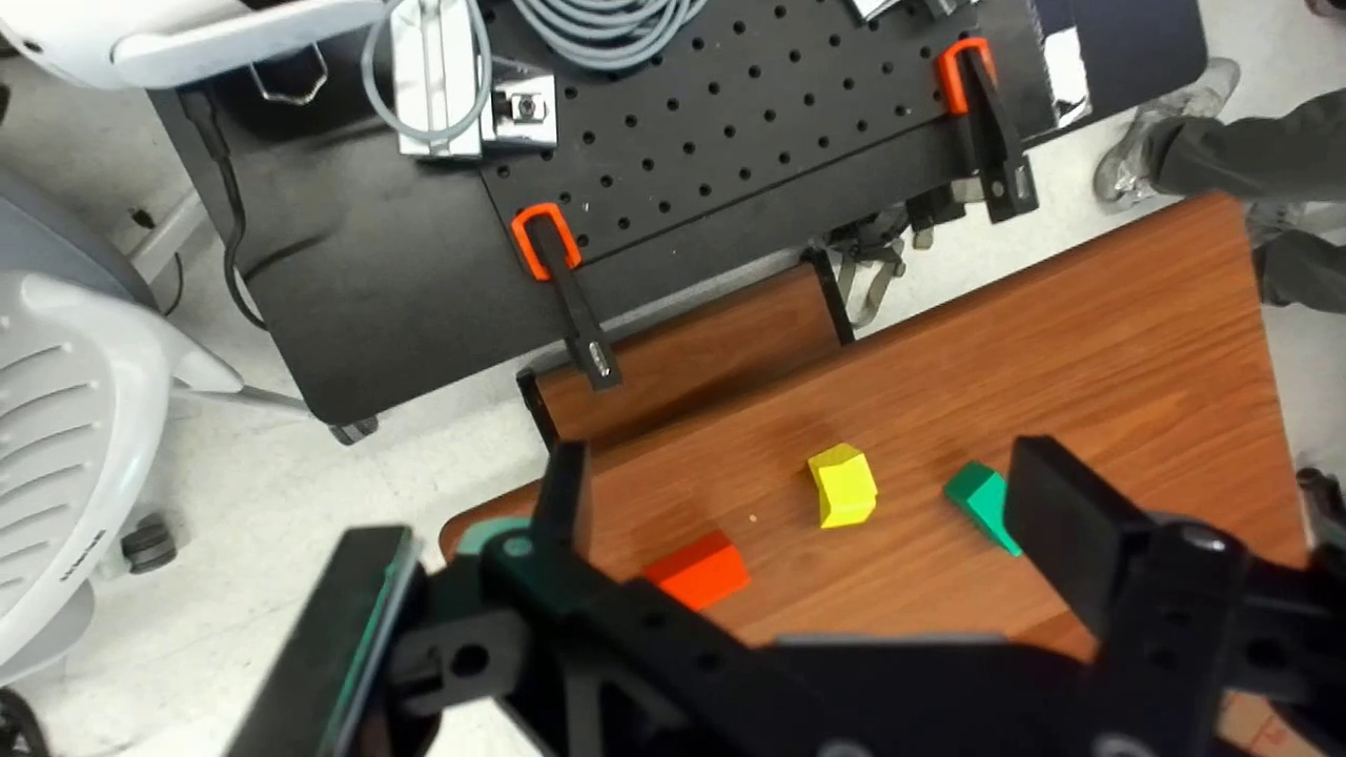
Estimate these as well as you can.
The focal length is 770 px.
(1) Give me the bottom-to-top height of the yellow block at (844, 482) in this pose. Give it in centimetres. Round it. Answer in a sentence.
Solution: In this pose, the height of the yellow block at (844, 482) is 5 cm.
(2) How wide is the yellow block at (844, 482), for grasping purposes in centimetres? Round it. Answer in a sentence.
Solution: A gripper closing on the yellow block at (844, 482) needs an opening of about 3 cm.
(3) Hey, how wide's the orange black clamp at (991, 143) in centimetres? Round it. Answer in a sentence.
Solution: The width across the orange black clamp at (991, 143) works out to 3 cm.
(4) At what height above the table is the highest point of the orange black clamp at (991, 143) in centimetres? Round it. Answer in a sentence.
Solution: The top of the orange black clamp at (991, 143) is 4 cm above the table.
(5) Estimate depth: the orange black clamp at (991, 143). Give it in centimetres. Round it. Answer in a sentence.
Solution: The image puts the orange black clamp at (991, 143) at a depth of 47 cm.
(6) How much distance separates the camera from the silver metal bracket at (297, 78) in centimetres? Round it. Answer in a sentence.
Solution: From the lens, the silver metal bracket at (297, 78) is about 41 cm away.
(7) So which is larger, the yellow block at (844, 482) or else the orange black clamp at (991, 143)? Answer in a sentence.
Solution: When sizing up the yellow block at (844, 482) and the orange black clamp at (991, 143), the larger one is the orange black clamp.
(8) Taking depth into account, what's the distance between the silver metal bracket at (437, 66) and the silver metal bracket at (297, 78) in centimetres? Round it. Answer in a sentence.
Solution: The direct distance between the silver metal bracket at (437, 66) and the silver metal bracket at (297, 78) works out to 8 cm.
